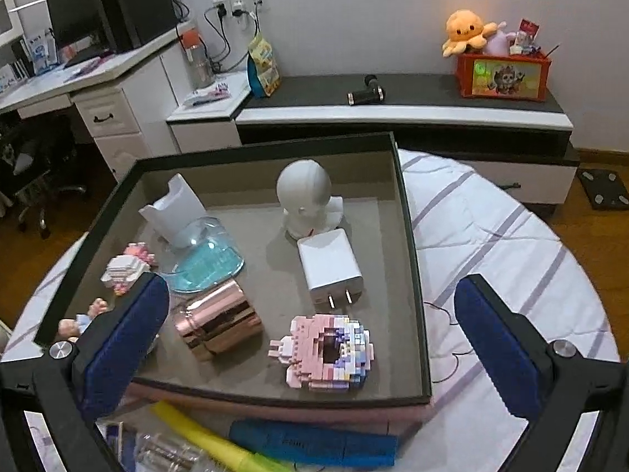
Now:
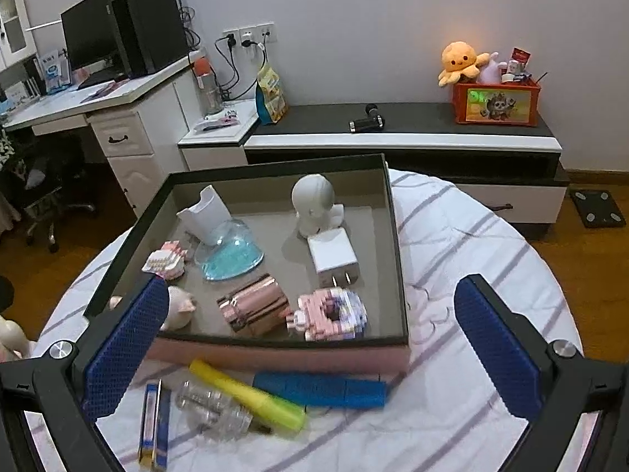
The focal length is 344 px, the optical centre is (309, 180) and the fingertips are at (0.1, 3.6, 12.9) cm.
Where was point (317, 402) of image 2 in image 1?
[309, 460]
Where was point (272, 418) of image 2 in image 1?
out of view
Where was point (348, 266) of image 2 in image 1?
[349, 282]
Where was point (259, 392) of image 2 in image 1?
[237, 448]
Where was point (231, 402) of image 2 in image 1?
[204, 457]
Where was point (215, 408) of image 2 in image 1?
[185, 461]
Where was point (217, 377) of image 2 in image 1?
[186, 426]
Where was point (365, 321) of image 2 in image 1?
[371, 359]
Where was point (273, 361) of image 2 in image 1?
[254, 410]
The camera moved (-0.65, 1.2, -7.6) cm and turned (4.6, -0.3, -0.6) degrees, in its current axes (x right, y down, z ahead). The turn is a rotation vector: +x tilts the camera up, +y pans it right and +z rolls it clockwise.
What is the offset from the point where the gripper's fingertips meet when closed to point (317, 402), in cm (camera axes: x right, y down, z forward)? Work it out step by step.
In image 1: (309, 460)
Lens distortion: too large to triangulate
Estimated depth ≈ 20.9 cm
Right of the camera ≈ 0.6 cm
Down from the camera ≈ 15.9 cm
From the fingertips = (right, down, depth) - fingertips = (0.6, 15.9, 20.9) - (0.1, 3.6, 12.9) = (0.5, 12.3, 8.0) cm
Between the fingers? no
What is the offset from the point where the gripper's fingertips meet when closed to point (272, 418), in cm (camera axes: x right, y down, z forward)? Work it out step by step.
In image 1: out of view, so can't triangulate
Estimated depth ≈ 19.8 cm
Right of the camera ≈ -2.6 cm
Down from the camera ≈ 16.7 cm
From the fingertips = (right, down, depth) - fingertips = (-2.6, 16.7, 19.8) - (0.1, 3.6, 12.9) = (-2.7, 13.1, 6.9) cm
Between the fingers? no
